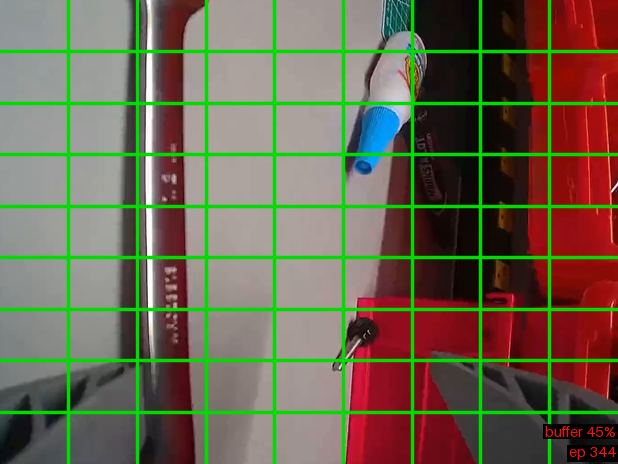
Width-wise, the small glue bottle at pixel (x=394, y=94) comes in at 3cm.
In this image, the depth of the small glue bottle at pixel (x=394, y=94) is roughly 23cm.
